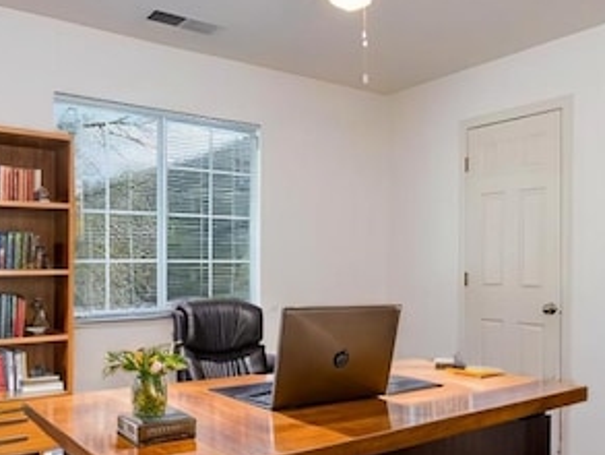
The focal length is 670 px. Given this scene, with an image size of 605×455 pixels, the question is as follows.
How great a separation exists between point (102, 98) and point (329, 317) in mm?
2581

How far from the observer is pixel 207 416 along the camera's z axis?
6.25 feet

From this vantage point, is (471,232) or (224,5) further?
(471,232)

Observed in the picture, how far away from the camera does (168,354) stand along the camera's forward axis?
69.5 inches

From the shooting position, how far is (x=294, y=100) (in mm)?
4700

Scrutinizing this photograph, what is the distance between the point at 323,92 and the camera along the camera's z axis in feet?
15.9

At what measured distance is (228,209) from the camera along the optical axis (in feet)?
14.7

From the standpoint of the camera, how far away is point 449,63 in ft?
14.1

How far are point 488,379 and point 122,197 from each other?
2.55 meters

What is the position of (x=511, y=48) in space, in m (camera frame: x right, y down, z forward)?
(1.27, -1.08, 3.98)

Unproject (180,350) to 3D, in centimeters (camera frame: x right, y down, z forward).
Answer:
(-54, 57, 311)

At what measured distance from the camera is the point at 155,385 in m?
1.73

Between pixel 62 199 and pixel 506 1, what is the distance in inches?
98.4

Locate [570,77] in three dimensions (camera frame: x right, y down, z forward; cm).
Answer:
(155, -86, 373)

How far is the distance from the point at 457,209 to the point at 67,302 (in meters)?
2.48

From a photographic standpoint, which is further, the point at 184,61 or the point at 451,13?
the point at 184,61

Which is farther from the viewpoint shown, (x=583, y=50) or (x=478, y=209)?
(x=478, y=209)

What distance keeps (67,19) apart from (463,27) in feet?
7.03

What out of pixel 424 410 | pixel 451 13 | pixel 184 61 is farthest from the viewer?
pixel 184 61

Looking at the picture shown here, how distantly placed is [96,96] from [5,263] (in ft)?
3.55

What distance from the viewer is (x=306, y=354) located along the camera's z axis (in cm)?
193

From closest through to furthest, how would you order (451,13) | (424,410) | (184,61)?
(424,410) < (451,13) < (184,61)

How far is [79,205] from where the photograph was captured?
396 centimetres
